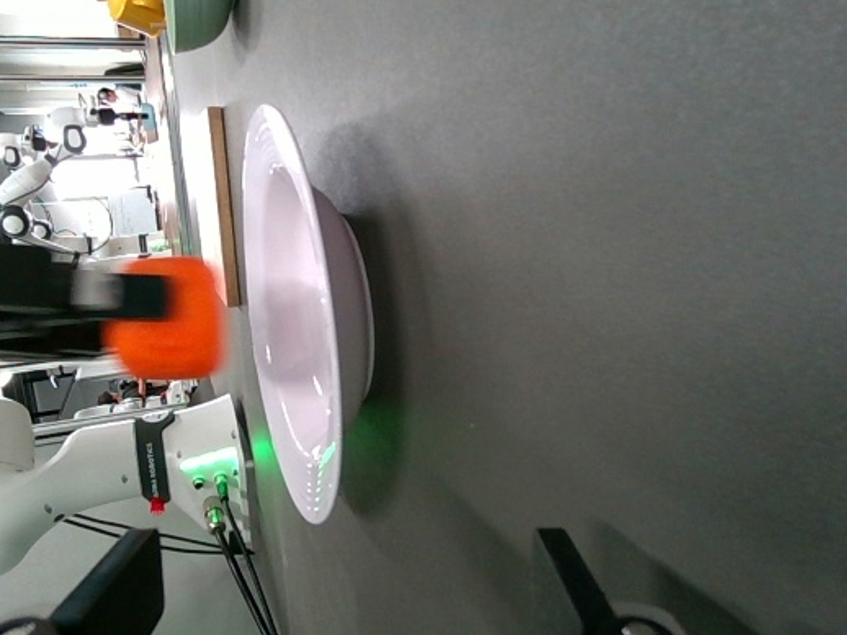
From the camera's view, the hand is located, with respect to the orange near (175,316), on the right.
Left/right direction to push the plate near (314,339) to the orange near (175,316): left.
